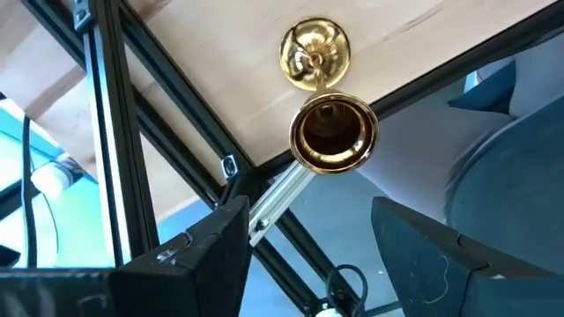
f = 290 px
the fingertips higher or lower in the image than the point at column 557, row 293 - higher
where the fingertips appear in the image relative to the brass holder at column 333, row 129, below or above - below
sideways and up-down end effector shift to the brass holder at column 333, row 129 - right by 10 millimeters and up by 28 millimeters
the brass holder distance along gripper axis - 19 millimeters
